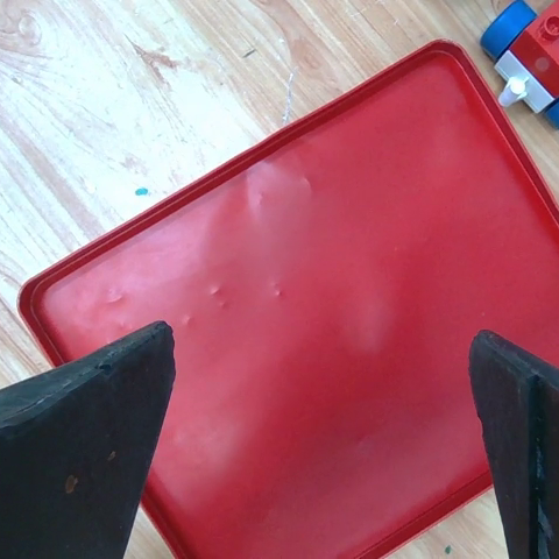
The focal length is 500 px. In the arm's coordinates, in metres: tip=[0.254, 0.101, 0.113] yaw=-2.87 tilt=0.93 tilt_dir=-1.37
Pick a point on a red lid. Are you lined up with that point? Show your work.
Red lid: pixel (372, 241)
Going straight down, the gripper lands at: (313, 323)
Error right in the image ~ 0.029 m
Error up in the image ~ 0.041 m
Image right, in the arm's axes = (cos(yaw), sin(yaw)) = (cos(-2.87), sin(-2.87)) = (-0.963, -0.268)
Image up, in the arm's axes = (-sin(yaw), cos(yaw)) = (0.268, -0.963)
Move = error right * image right + error up * image up = 0.029 * (-0.963, -0.268) + 0.041 * (0.268, -0.963) = (-0.017, -0.047) m
Goal = tip + move = (0.254, 0.101) + (-0.017, -0.047) = (0.237, 0.054) m
Length of the move = sqrt((-0.017)**2 + (-0.047)**2) = 0.050 m
Lined up (within 0.02 m)? 0.050 >= 0.02, so no
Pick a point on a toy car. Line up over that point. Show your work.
Toy car: pixel (546, 49)
Going straight down, the gripper lands at: (313, 323)
Error right in the image ~ 0.098 m
Error up in the image ~ 0.118 m
Image right, in the arm's axes = (cos(yaw), sin(yaw)) = (cos(-2.87), sin(-2.87)) = (-0.963, -0.268)
Image up, in the arm's axes = (-sin(yaw), cos(yaw)) = (0.268, -0.963)
Move = error right * image right + error up * image up = 0.098 * (-0.963, -0.268) + 0.118 * (0.268, -0.963) = (-0.063, -0.140) m
Goal = tip + move = (0.254, 0.101) + (-0.063, -0.140) = (0.191, -0.039) m
Length of the move = sqrt((-0.063)**2 + (-0.140)**2) = 0.154 m
Lined up before the move (within 0.02 m)? 0.154 >= 0.02, so no
